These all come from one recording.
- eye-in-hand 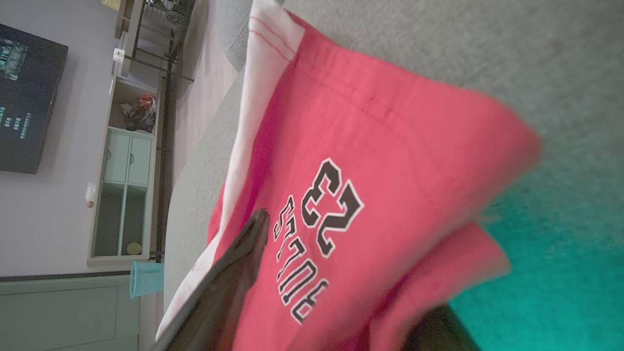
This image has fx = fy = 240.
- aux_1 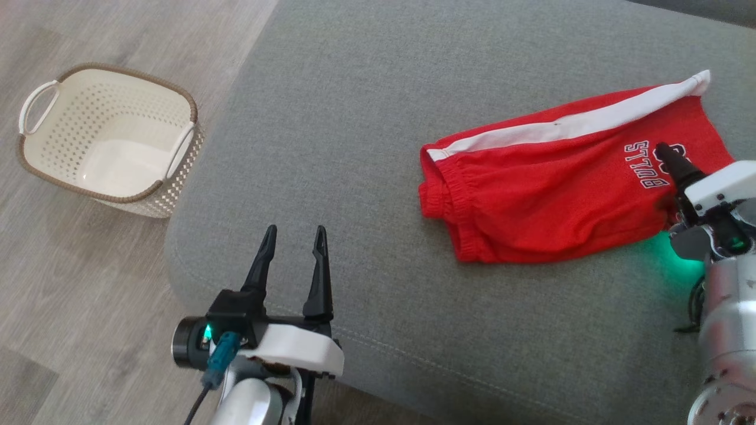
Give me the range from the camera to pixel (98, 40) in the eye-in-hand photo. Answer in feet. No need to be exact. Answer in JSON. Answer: {"result_ft": 7}
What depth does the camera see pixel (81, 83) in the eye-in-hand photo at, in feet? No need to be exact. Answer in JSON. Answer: {"result_ft": 6}
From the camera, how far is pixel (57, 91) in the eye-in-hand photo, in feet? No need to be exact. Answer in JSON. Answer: {"result_ft": 6}
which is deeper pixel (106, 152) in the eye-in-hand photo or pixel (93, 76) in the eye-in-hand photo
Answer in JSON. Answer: {"result": "pixel (93, 76) in the eye-in-hand photo"}
